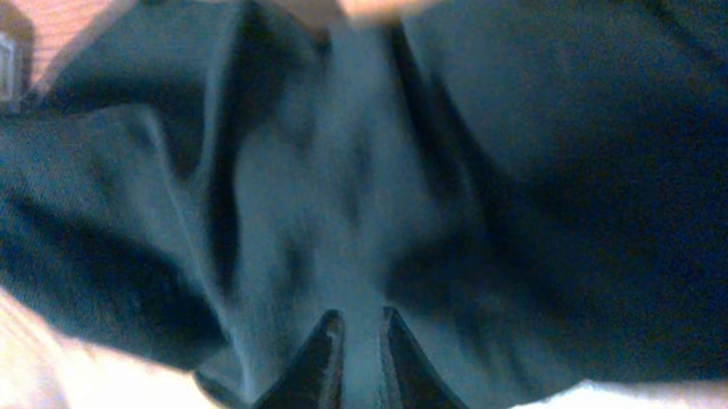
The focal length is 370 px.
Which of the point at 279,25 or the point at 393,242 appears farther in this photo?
the point at 279,25

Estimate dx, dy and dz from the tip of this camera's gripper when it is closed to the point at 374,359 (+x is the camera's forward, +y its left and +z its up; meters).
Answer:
(0.023, -0.005, -0.016)

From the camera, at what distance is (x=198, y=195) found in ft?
0.395

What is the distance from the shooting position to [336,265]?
0.384ft

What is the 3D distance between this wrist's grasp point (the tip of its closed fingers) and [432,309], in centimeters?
2.8

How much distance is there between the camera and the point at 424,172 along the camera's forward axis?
0.111 m

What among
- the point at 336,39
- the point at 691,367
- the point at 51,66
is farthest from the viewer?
the point at 51,66

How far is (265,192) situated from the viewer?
0.120 meters

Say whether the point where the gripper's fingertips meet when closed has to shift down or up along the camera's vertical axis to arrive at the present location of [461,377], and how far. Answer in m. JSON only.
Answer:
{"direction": "down", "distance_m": 0.019}

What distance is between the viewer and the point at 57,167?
141 millimetres

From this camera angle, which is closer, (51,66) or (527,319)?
(527,319)

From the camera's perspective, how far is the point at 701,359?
9.4cm

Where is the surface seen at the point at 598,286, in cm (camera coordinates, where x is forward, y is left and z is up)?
(10.3, -6.7, -2.4)

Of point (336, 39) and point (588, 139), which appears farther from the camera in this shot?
point (336, 39)

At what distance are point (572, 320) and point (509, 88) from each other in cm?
7.0

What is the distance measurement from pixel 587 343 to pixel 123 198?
16.4cm

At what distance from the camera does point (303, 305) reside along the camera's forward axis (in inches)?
4.67

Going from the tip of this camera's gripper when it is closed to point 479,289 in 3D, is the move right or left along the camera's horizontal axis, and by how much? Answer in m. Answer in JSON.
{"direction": "right", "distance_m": 0.036}

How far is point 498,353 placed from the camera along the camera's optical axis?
109mm

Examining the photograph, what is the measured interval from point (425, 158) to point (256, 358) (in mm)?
84

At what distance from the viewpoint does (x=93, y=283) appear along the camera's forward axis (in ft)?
0.462

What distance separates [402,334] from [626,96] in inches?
3.43

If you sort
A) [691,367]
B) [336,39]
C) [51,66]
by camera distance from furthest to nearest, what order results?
[51,66] > [336,39] > [691,367]

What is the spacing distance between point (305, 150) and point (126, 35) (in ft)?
0.367

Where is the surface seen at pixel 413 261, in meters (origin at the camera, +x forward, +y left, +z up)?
(0.112, -0.016, -0.018)

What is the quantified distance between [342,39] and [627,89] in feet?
0.291

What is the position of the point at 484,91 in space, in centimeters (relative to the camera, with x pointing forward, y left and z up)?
(11.4, -3.8, 3.5)
